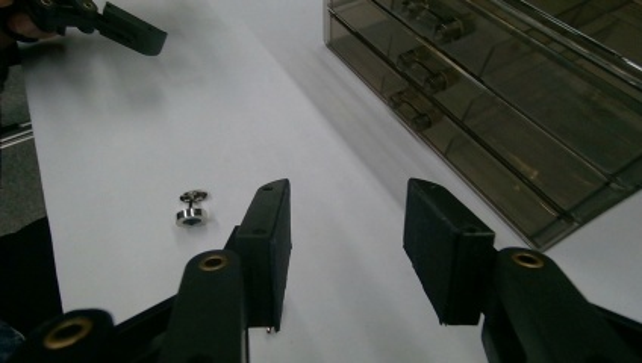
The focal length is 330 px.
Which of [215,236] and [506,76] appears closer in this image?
[506,76]

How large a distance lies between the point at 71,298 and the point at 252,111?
0.541ft

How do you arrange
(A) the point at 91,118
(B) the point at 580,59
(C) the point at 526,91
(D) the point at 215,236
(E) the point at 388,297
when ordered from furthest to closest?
(A) the point at 91,118, (D) the point at 215,236, (E) the point at 388,297, (C) the point at 526,91, (B) the point at 580,59

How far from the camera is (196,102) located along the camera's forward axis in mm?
263

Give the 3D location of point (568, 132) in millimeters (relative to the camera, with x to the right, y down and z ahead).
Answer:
(111, -22, 145)

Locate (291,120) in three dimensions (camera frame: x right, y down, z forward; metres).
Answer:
(-0.022, -0.046, 0.250)

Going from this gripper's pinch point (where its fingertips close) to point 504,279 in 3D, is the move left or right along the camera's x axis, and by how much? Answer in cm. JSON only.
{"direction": "right", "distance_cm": 2.7}

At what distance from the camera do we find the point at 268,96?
0.27m

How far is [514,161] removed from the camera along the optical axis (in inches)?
6.93

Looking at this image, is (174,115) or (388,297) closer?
(388,297)

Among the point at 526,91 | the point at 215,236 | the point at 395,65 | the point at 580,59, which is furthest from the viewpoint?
the point at 395,65

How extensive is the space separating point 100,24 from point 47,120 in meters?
0.09

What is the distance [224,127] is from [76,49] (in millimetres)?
179

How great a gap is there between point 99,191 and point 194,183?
0.06 m

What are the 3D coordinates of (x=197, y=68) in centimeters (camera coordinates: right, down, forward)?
(-10.7, -9.8, 28.5)

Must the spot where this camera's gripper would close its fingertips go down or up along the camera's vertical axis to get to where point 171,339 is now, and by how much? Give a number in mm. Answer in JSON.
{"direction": "down", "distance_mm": 17}

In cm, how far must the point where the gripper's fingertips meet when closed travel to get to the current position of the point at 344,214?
9.6

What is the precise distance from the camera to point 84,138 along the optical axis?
0.24 metres

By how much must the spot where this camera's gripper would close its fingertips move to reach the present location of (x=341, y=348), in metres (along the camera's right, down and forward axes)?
(0.002, 0.079, 0.055)

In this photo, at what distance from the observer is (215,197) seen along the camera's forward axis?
8.46 inches

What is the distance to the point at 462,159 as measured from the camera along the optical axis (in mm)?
210

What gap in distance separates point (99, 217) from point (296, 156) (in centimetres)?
13.2

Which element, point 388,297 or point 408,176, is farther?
point 408,176

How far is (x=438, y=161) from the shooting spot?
225 mm

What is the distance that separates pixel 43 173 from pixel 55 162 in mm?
10

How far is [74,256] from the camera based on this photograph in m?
0.20

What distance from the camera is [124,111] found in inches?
10.15
